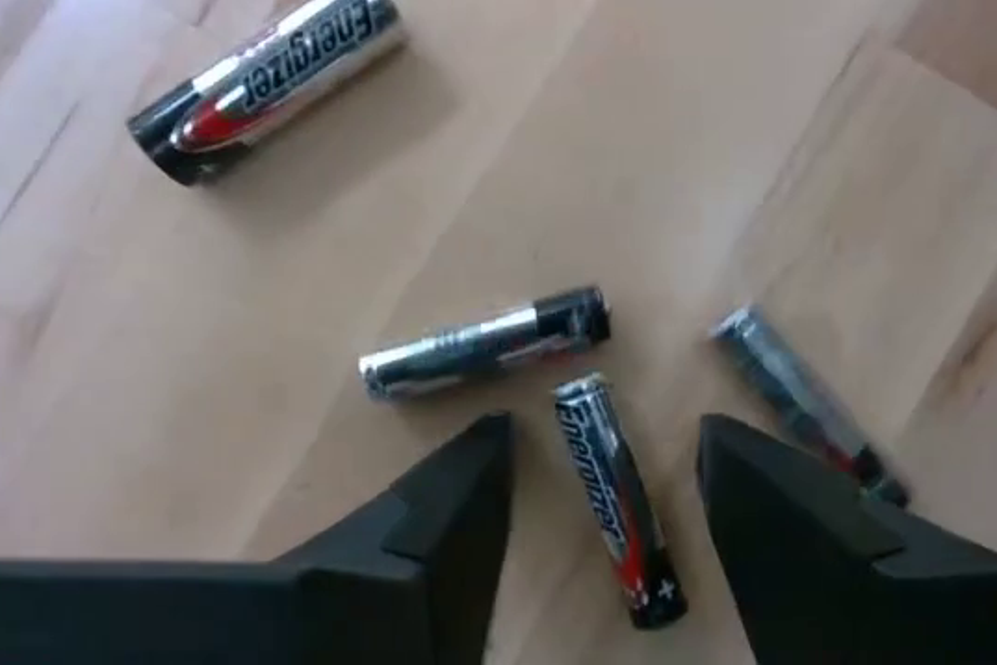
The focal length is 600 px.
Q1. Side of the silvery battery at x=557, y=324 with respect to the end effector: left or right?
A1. left

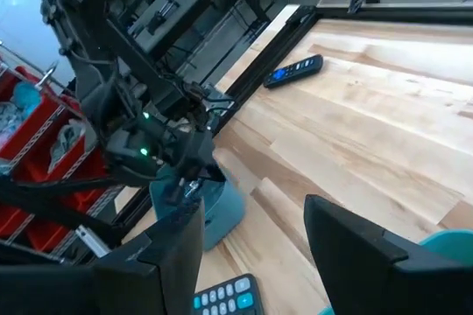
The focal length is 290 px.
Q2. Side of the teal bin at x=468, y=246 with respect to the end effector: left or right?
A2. right

